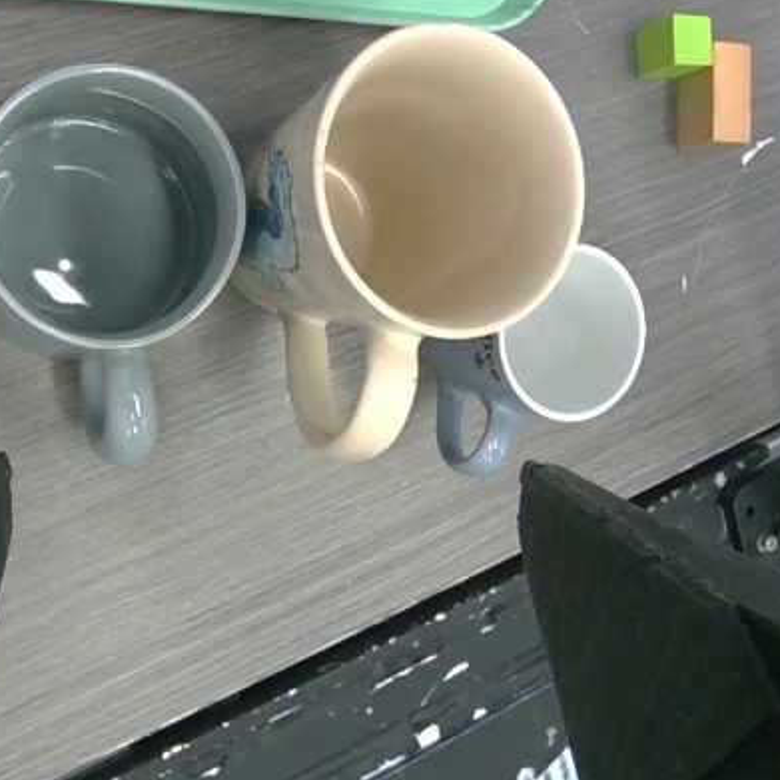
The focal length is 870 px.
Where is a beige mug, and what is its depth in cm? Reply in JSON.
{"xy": [415, 178], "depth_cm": 34.3}
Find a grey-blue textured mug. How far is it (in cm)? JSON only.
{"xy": [98, 224], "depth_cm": 35.1}
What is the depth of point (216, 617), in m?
0.38
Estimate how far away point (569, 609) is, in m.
0.12
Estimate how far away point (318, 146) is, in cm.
23.9
